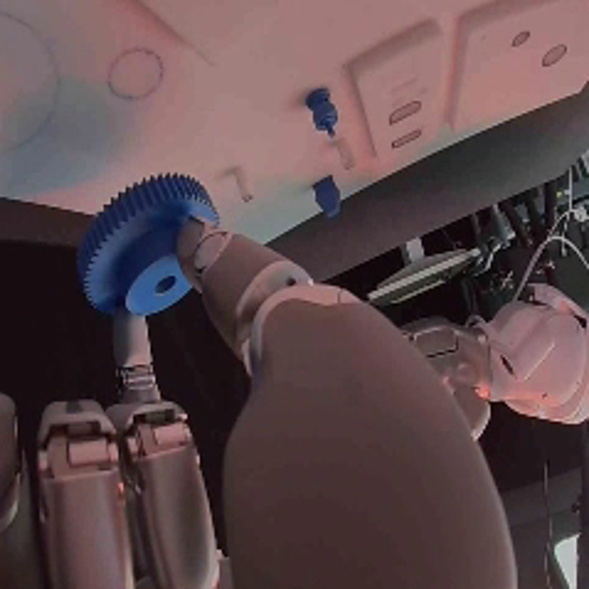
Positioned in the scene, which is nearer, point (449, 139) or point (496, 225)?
point (449, 139)

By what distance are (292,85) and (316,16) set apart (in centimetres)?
4.0

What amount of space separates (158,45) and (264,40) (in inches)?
1.79

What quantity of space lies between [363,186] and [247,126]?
0.173m

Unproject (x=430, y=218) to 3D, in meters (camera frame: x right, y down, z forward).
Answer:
(0.230, -0.107, 0.549)

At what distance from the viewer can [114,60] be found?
10.9cm

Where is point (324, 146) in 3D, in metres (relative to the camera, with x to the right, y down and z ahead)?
(0.023, -0.086, 0.239)

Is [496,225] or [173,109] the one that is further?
[496,225]

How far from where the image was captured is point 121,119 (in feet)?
0.449

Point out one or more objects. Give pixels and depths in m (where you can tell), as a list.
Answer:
- gear (149, 250)
- board (259, 1): 0.115 m

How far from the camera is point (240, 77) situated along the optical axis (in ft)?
0.495

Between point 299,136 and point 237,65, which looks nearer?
point 237,65

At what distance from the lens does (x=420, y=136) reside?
9.95 inches

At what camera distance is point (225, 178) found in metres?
0.227

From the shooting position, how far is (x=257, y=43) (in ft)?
0.440

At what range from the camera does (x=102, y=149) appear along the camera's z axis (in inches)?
5.78

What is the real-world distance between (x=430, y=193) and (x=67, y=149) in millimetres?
417

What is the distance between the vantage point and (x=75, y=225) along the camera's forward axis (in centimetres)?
19.0
